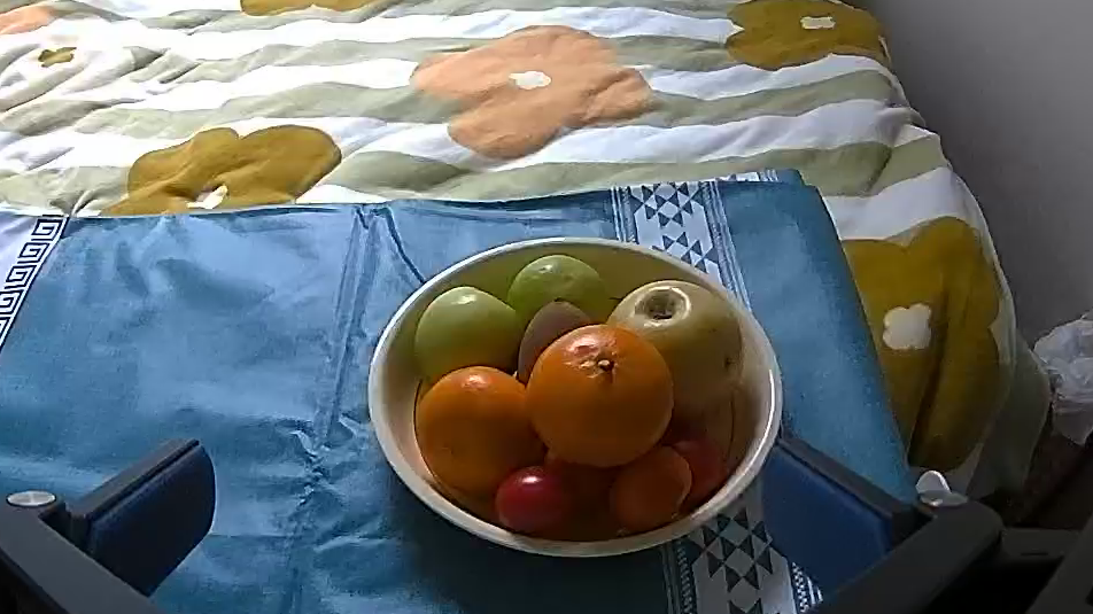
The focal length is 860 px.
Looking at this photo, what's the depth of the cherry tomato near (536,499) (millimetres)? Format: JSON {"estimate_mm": 354}
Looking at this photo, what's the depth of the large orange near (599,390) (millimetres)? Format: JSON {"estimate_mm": 346}
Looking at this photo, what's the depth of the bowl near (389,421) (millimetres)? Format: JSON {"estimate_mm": 401}
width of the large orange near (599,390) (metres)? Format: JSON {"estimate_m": 0.062}
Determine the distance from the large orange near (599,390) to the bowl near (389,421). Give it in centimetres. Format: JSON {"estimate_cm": 11.0}
